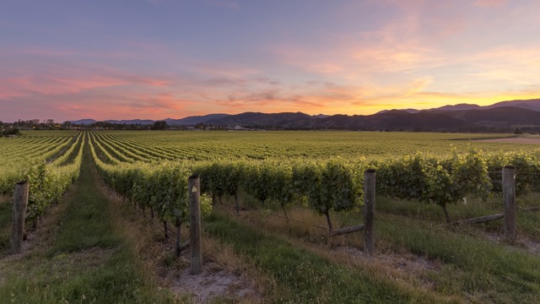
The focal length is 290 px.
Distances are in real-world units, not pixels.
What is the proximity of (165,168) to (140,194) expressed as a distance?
7.32 feet

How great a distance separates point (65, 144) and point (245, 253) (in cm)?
8521

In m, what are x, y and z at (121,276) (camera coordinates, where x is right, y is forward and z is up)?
(-2.63, 5.19, -2.21)

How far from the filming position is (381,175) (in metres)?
12.4

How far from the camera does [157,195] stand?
8.53 m

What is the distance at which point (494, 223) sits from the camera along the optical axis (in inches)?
349

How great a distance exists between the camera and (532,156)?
46.6 feet

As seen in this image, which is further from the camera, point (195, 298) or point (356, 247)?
point (356, 247)

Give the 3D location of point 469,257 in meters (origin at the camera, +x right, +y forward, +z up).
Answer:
(4.11, 6.01, -2.17)

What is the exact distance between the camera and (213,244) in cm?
721

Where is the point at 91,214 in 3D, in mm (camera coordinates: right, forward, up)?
(-7334, 11984, -2583)

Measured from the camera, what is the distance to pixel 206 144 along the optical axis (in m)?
66.9

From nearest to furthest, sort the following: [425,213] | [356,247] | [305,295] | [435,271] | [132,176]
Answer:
[305,295]
[435,271]
[356,247]
[425,213]
[132,176]

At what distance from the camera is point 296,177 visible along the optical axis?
9930 millimetres

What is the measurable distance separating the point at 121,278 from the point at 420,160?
402 inches

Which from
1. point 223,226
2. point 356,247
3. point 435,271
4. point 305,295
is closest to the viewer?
point 305,295

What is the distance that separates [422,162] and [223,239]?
773 cm

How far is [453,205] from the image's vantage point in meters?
11.8

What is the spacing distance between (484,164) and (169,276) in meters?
10.4

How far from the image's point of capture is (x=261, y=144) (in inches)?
2562

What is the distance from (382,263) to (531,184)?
10.5m

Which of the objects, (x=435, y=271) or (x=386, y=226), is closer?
(x=435, y=271)

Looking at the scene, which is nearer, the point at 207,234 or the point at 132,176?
the point at 207,234
